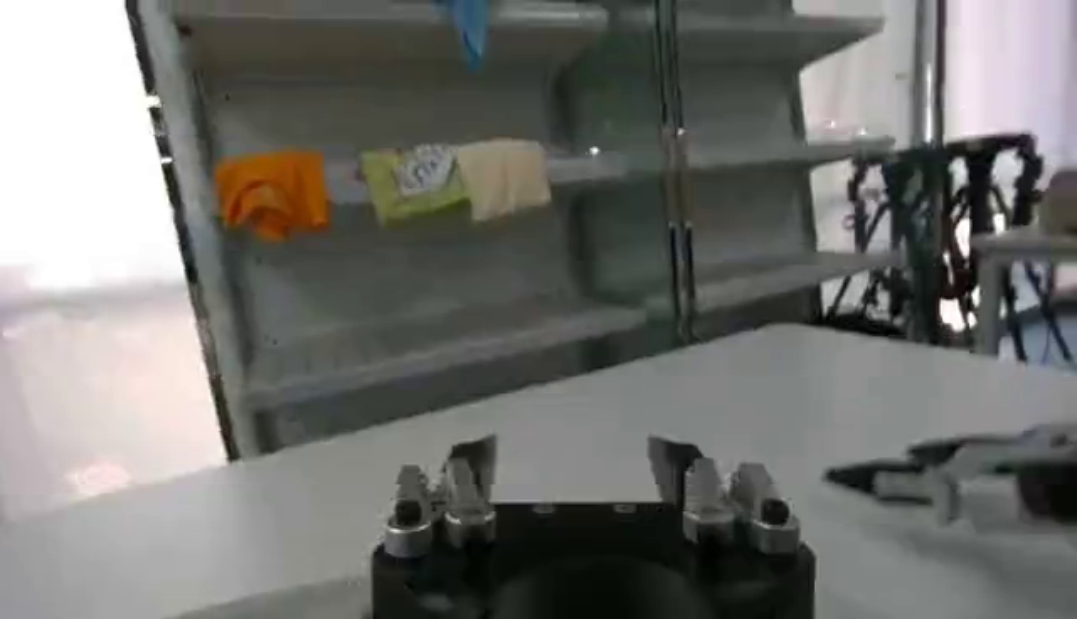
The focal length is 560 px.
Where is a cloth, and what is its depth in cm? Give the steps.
Position in the image: (271, 185)
Edge pixels: (219, 204), (325, 189)
Apparent span = sqrt((325 - 219)^2 + (204 - 189)^2) = 107 px
True span: about 18.3 cm
Depth = focal length * true span / apparent span = 560 * 18.3 / 107 = 95.8 cm
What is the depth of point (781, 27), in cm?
148.4
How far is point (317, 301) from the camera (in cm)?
140.4
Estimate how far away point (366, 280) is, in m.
1.445
